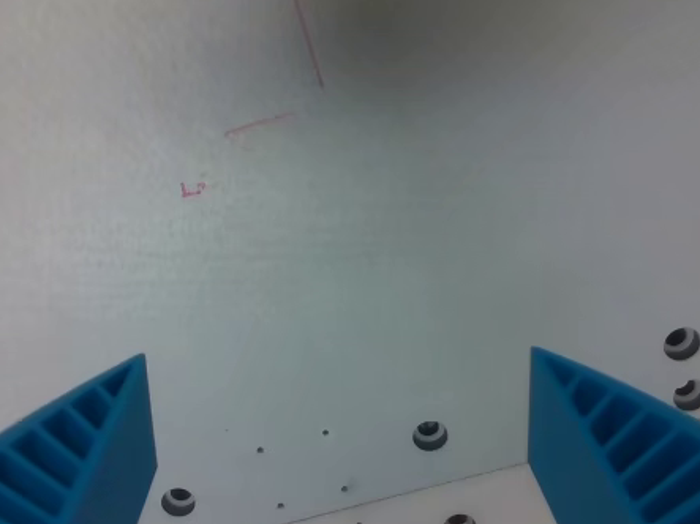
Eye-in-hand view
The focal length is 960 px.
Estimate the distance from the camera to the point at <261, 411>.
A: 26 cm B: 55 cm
B
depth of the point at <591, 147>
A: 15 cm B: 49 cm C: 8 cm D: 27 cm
B
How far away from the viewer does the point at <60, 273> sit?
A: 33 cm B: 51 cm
B
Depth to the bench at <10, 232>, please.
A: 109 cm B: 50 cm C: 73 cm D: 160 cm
B
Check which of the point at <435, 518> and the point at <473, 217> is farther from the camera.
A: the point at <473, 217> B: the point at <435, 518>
B
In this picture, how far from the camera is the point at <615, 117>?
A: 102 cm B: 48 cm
B
